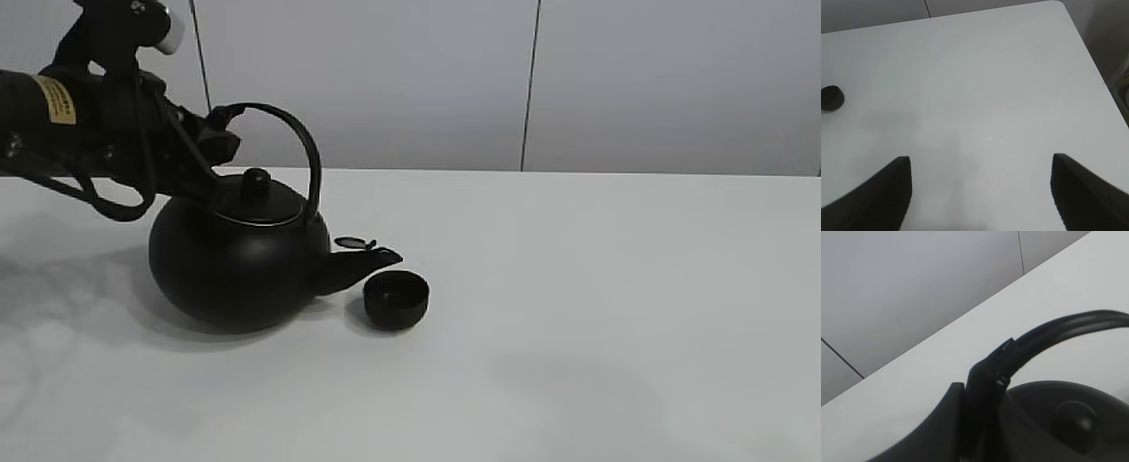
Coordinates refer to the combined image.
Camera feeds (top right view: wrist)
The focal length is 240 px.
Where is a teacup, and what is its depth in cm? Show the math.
Position in the image: (830, 97)
Endpoints: (832, 85), (832, 111)
Size in the image = 111 - 85 = 26 px
Physical size: about 5.0 cm
Distance = focal length * physical size / size in the image = 240 * 5.0 / 26 = 46.2 cm
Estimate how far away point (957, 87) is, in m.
0.456
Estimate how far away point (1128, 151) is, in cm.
36.2
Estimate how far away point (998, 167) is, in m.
0.360
